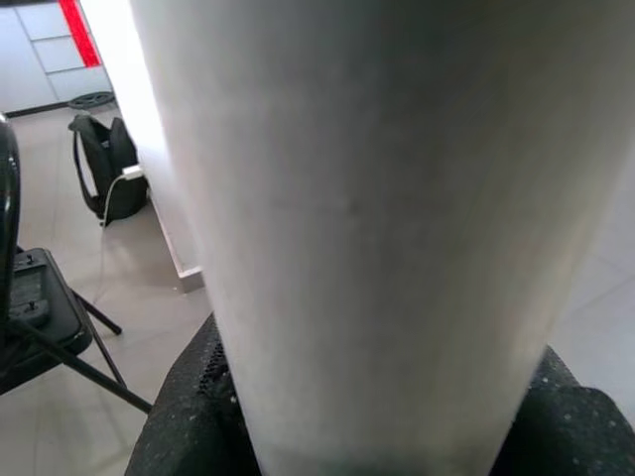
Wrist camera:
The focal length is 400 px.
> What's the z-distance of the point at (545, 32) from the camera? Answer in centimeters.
The camera is 4 cm from the point at (545, 32).
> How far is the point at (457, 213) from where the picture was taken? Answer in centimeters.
The point at (457, 213) sits about 5 cm away.
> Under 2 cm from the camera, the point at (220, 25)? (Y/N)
N
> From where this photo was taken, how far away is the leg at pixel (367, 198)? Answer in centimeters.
About 5 cm.
